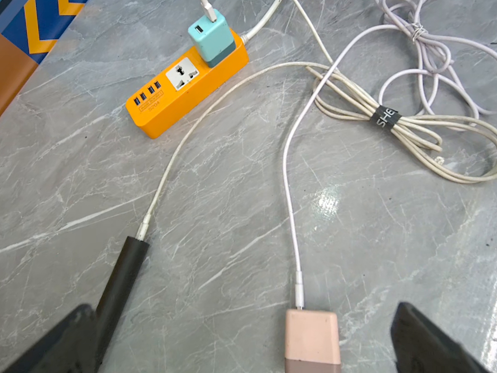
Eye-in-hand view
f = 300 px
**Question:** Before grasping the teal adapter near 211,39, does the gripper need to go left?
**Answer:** Yep

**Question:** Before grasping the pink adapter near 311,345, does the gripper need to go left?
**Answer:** Nope

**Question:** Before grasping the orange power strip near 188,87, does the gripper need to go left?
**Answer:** Yep

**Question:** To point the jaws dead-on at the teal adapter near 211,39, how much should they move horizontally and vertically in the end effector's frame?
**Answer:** Left by 3.7 cm; up by 3.8 cm

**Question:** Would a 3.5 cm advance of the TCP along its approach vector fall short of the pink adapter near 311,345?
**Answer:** Yep

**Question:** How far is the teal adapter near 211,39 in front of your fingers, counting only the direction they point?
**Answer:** Approx. 28.0 cm

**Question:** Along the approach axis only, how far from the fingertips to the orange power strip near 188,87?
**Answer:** Approx. 28.8 cm

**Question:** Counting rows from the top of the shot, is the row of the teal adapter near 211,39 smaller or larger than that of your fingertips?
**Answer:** Smaller

